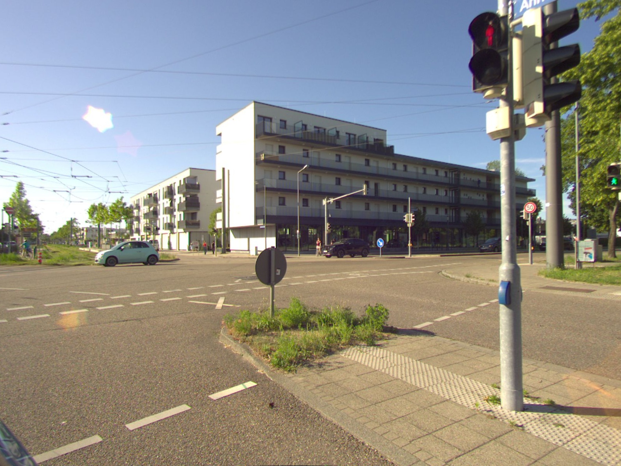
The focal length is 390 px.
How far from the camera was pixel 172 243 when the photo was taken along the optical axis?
7232 centimetres

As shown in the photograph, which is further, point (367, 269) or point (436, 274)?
point (367, 269)

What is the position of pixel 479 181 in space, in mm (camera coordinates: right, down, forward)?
(28457, -8507, 66019)

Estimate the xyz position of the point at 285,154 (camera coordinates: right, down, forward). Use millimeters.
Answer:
(-2903, -8647, 44066)

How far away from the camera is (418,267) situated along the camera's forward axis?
19618 millimetres

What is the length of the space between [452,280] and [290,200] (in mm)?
32402

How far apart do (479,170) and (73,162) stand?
57.8 m

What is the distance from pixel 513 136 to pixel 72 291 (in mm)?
11256

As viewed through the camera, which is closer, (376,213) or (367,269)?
(367,269)

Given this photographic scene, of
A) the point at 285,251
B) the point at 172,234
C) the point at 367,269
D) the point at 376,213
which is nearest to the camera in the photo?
the point at 367,269

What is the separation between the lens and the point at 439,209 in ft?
198

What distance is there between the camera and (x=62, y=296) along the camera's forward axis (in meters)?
9.34

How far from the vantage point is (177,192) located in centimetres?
7015

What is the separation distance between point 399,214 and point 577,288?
44931 millimetres

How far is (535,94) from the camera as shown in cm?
294

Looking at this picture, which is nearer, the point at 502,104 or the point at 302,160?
the point at 502,104

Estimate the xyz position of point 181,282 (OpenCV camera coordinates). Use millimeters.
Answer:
(-4132, 1532, 12259)

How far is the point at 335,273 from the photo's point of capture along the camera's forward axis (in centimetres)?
1541

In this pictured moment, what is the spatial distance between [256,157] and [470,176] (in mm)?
39625

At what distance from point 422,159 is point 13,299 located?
52731 millimetres

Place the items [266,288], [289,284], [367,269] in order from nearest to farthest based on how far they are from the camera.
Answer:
1. [266,288]
2. [289,284]
3. [367,269]

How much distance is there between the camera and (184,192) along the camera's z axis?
62829 millimetres

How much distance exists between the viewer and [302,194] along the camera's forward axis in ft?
144
